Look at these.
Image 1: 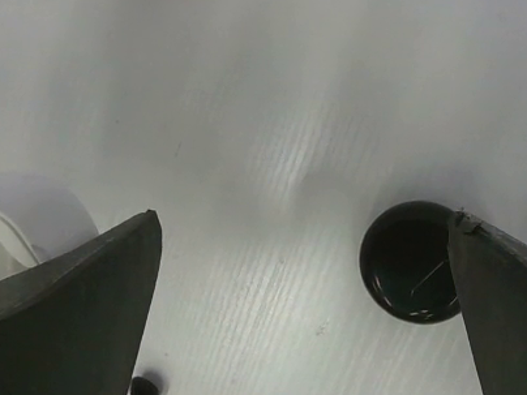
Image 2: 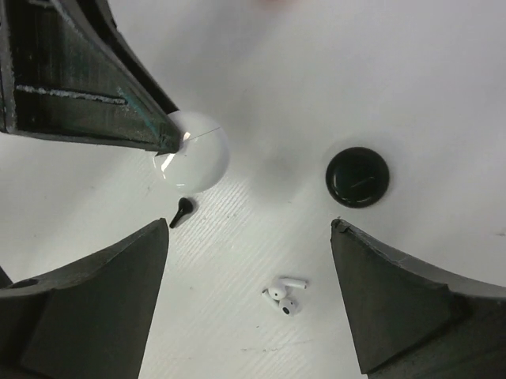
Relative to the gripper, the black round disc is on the right.
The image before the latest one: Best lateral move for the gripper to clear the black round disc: left.
